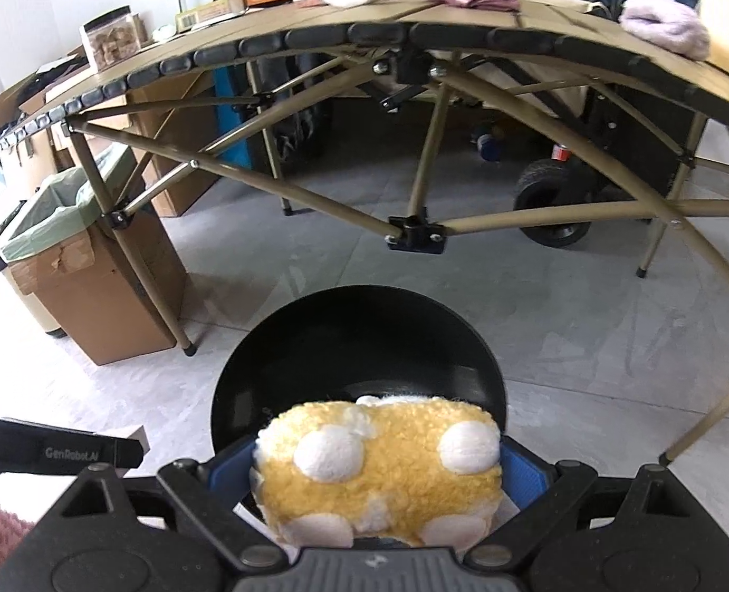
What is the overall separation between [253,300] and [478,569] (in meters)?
0.733

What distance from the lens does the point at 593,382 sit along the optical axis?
1.782ft

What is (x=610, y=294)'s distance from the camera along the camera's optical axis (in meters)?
0.669

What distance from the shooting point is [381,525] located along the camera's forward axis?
3.82 inches

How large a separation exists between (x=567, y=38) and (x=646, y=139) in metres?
0.796

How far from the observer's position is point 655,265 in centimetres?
71.5

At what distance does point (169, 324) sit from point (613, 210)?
63.8 centimetres

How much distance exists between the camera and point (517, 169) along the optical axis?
100.7 cm

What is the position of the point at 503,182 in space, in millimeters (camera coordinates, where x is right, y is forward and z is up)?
(361, 962, 309)

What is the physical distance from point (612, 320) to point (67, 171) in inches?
43.02

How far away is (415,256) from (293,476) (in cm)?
70.5

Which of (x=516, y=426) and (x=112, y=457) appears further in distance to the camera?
(x=516, y=426)

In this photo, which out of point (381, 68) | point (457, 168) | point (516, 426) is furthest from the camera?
point (457, 168)

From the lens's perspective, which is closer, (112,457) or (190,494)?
(190,494)

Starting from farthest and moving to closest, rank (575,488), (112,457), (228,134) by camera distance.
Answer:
(228,134)
(112,457)
(575,488)

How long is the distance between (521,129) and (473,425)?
48.38 inches

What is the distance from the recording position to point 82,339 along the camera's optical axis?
0.613 m

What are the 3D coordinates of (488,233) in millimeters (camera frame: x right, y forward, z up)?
(266, 813, 139)

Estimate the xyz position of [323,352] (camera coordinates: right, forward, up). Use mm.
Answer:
(-42, 391, -56)

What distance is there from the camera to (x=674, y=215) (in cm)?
21.4

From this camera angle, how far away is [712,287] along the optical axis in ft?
2.163

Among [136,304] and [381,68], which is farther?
[136,304]

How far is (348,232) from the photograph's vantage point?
2.809 feet
